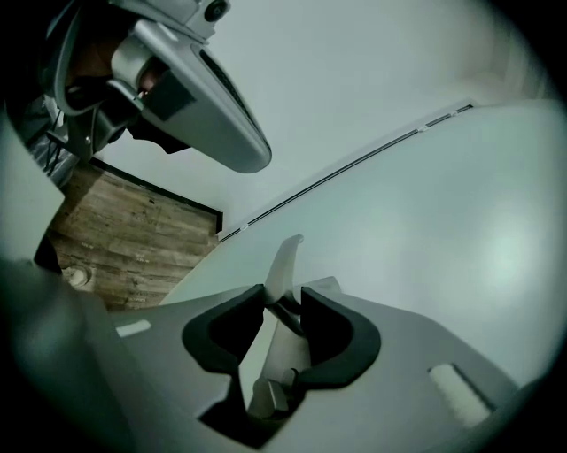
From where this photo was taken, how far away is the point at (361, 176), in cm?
59.0 cm

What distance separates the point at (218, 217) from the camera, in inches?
48.1 in

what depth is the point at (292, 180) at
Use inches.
32.4 in

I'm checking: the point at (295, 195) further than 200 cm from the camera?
no

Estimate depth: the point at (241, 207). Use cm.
105.7 cm

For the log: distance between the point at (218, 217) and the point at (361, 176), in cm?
121.1 cm

